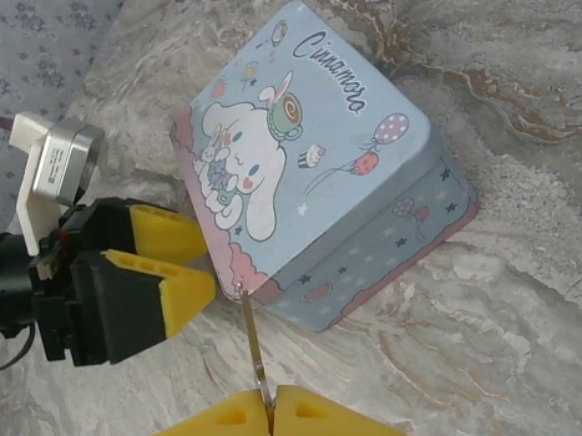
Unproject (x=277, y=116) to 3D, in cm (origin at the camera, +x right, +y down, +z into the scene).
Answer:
(-0.8, -5.8, 28.1)

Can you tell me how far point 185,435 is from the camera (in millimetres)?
72

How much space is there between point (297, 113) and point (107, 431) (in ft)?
0.931

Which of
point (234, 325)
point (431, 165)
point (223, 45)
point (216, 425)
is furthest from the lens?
point (223, 45)

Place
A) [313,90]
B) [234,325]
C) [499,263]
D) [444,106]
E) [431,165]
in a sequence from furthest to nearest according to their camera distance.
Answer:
[234,325]
[444,106]
[313,90]
[499,263]
[431,165]

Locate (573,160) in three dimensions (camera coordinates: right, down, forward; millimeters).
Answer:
(140, -29, 248)

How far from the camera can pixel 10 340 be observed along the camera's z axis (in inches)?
20.76

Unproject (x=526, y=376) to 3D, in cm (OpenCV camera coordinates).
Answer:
(10.4, 7.1, 21.8)

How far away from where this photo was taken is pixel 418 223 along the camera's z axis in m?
0.248

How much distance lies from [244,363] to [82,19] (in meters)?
0.721

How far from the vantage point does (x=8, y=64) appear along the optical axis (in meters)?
0.719

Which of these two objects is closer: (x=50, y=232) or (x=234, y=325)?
(x=50, y=232)

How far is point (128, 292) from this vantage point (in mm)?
249

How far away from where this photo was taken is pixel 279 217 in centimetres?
24.5

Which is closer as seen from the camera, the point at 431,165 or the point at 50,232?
the point at 431,165

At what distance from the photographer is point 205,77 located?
0.511 m

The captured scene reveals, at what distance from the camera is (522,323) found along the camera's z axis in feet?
0.750

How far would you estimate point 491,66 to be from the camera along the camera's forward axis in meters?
0.301

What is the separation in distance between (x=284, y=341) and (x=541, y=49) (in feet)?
0.750

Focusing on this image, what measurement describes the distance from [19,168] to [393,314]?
0.683 m

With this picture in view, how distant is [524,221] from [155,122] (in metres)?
0.406

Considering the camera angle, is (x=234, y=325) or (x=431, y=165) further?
(x=234, y=325)

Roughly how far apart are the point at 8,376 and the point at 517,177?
0.519 meters
